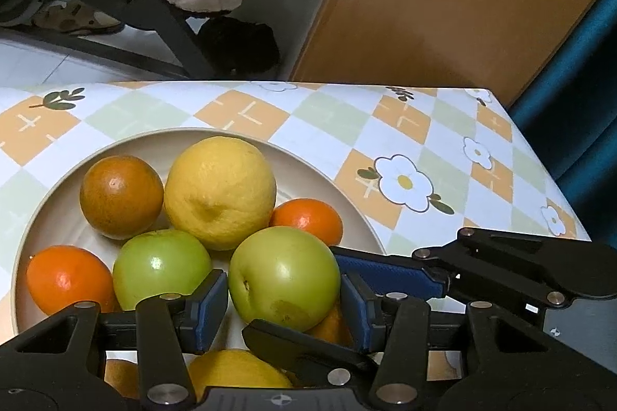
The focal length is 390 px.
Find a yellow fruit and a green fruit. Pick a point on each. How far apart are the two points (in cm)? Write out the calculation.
Yellow fruit: at (219, 191), depth ~ 16.9 cm
Green fruit: at (159, 261), depth ~ 15.1 cm
Offset across the image ~ 3.6 cm
Depth offset = 16.9 - 15.1 = 1.8 cm
Straight-line distance = sqrt(offset across the image**2 + depth offset**2) = sqrt(3.6**2 + 1.8**2) = 4.0 cm
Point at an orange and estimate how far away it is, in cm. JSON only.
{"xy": [63, 275], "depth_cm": 14.2}
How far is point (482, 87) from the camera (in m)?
0.50
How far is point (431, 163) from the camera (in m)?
0.33
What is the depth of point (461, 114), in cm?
40.2
